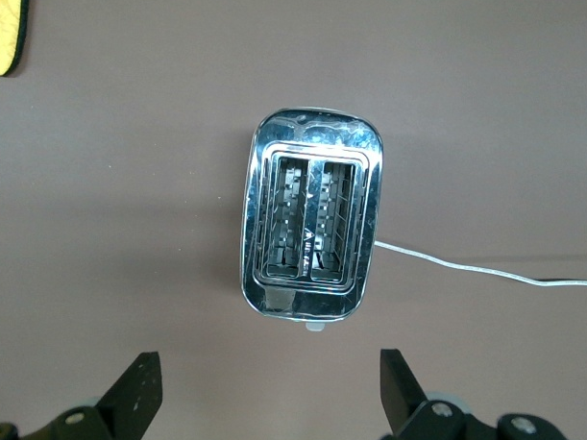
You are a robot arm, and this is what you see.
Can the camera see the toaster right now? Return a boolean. true
